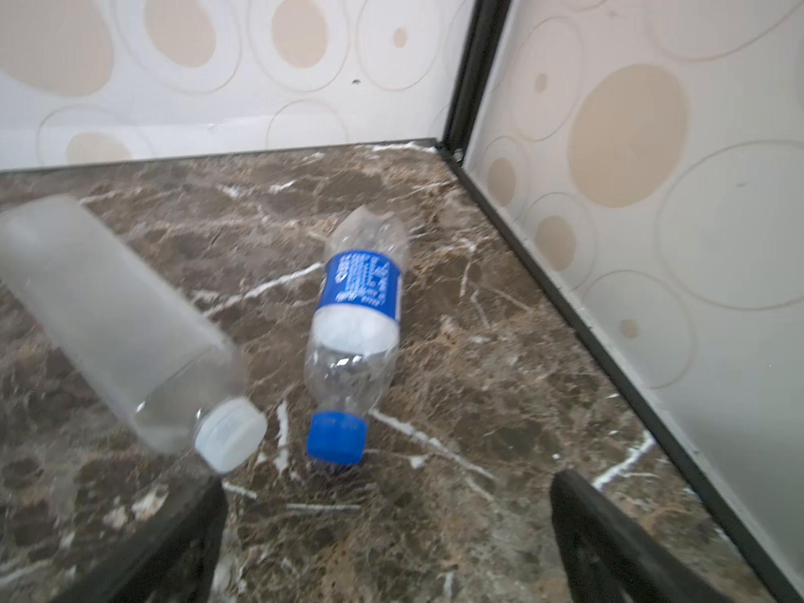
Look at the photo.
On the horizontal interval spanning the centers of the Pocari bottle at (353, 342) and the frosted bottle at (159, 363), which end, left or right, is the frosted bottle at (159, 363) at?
left
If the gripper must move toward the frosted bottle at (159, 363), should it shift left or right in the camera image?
left
